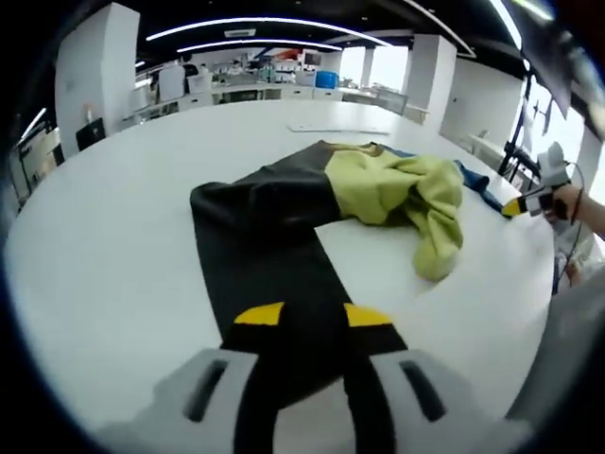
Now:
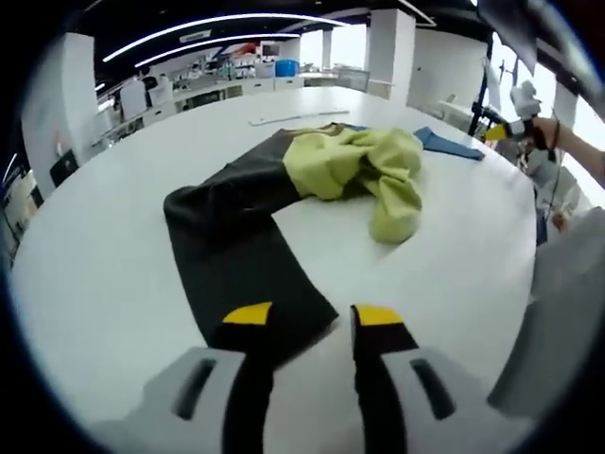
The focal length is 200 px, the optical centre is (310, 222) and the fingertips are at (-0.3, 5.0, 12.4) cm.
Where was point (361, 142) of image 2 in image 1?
[408, 169]
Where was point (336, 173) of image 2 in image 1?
[384, 198]
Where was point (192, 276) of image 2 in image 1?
[215, 279]
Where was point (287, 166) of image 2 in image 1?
[333, 182]
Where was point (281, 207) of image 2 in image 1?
[320, 224]
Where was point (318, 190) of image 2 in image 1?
[361, 212]
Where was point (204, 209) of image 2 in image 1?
[242, 210]
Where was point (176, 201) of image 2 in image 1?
[205, 196]
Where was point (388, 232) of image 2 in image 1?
[433, 268]
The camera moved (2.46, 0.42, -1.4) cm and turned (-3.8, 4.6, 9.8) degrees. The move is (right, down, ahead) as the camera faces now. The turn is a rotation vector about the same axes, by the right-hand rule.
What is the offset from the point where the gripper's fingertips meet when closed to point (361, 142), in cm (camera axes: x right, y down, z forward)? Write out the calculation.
Same point in image 1: (408, 169)
Lens distortion: too large to triangulate
Depth ≈ 22.8 cm
Right of the camera ≈ 6.3 cm
Down from the camera ≈ -9.9 cm
From the fingertips = (right, down, depth) - fingertips = (6.3, -9.9, 22.8) - (-0.3, 5.0, 12.4) = (6.6, -14.9, 10.4) cm
Would the fingertips close on that exact spot? no
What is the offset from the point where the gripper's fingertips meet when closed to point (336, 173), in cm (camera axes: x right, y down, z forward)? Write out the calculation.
Same point in image 1: (384, 198)
Lens distortion: too large to triangulate
Depth ≈ 20.0 cm
Right of the camera = (x - centre x) · depth / focal length = (336 - 310) · 20.0 / 200 = 2.6 cm
Down from the camera = (y - centre y) · depth / focal length = (173 - 222) · 20.0 / 200 = -4.9 cm
From the fingertips = (right, down, depth) - fingertips = (2.6, -4.9, 20.0) - (-0.3, 5.0, 12.4) = (2.9, -9.9, 7.6) cm
Would the fingertips close on that exact spot? no
